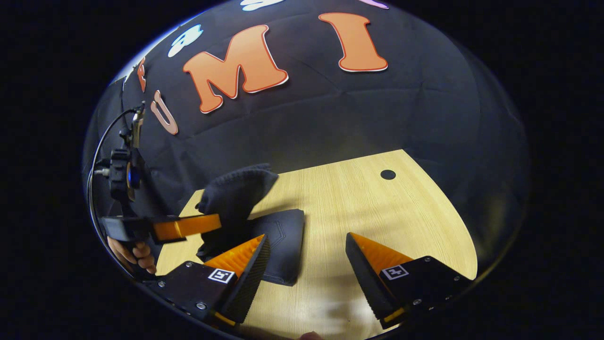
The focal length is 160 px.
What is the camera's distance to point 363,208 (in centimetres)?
37.1

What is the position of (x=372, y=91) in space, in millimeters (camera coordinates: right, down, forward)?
(218, -293, 371)

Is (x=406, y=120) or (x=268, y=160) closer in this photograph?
(x=406, y=120)

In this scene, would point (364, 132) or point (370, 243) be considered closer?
point (370, 243)

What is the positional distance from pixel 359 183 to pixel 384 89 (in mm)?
359

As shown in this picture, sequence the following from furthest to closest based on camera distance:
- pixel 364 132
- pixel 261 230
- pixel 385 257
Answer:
1. pixel 364 132
2. pixel 261 230
3. pixel 385 257

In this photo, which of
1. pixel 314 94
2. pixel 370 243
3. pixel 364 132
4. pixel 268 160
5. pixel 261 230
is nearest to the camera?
pixel 370 243

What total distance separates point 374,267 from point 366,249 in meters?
0.03

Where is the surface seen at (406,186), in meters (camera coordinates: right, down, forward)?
(0.305, 0.043, 0.371)

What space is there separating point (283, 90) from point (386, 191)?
17.94 inches

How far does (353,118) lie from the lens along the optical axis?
450mm

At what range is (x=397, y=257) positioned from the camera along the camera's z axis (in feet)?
0.27

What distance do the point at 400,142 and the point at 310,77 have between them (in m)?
0.42

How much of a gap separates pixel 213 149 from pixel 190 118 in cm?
19.4

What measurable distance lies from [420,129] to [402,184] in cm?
28.2

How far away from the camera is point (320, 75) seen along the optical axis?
353 millimetres

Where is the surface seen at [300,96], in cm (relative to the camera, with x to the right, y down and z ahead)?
(-0.6, -26.9, 40.6)

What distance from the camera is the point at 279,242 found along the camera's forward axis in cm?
29.2

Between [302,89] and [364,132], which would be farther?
[364,132]

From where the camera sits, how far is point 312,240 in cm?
34.0

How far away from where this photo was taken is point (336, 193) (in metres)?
0.45

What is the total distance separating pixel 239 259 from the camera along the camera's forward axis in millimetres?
94

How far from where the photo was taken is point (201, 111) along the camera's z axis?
436 millimetres
